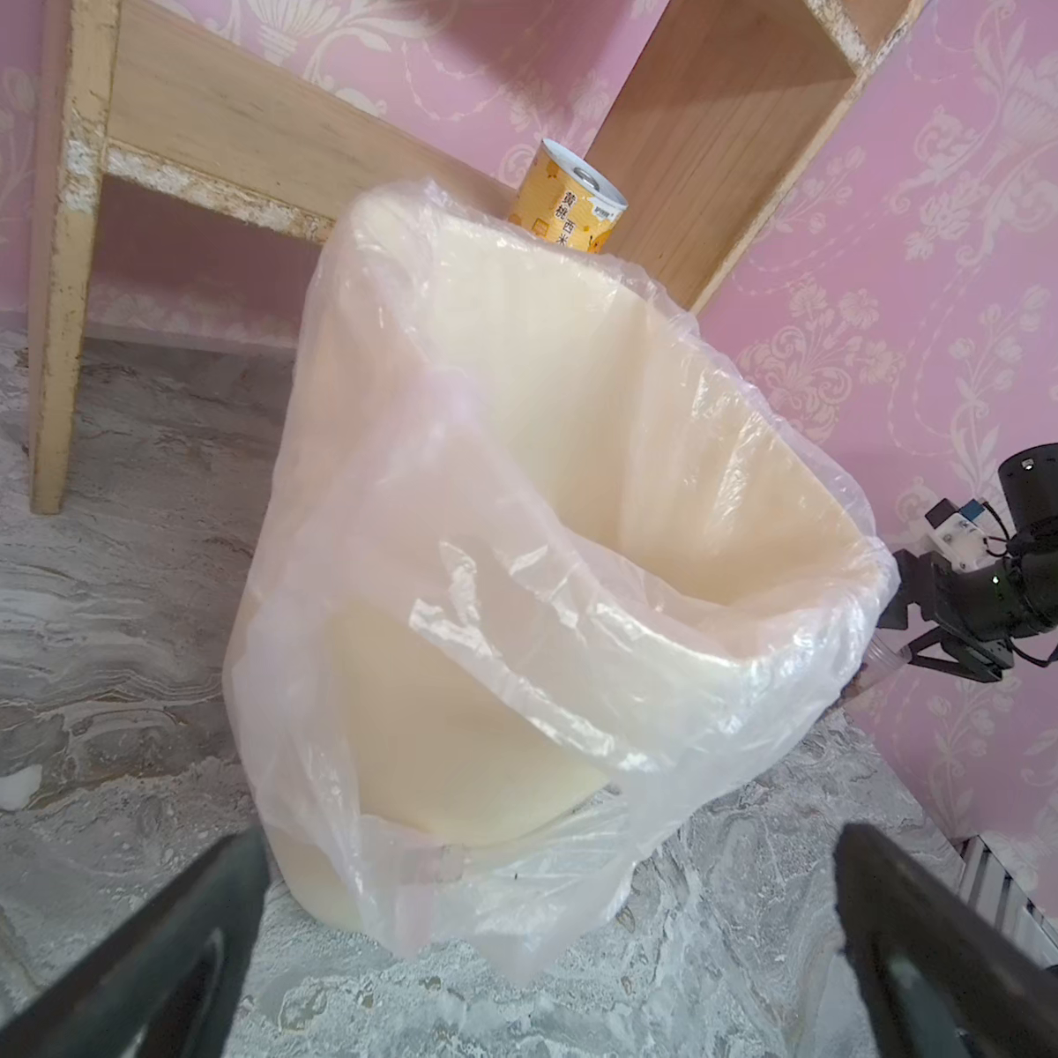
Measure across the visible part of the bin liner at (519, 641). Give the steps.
Actual size ≈ 30.0 cm
Edge pixels: (395, 952), (661, 289)
Apparent size = √((661 - 395)² + (952 - 289)²) = 714 px
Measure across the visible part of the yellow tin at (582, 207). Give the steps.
Actual size ≈ 7.0 cm
Edge pixels: (524, 177), (614, 225)
Apparent size = √((614 - 524)² + (225 - 177)²) = 102 px
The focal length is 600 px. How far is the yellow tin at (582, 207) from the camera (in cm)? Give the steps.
Distance from the camera = focal length × actual size / apparent size = 600 × 7.0 / 102 = 41.2 cm
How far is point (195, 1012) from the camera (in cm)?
8.0
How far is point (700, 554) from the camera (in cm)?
31.5
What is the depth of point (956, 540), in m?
0.559
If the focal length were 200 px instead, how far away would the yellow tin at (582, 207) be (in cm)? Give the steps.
Distance from the camera = focal length × actual size / apparent size = 200 × 7.0 / 102 = 13.7 cm
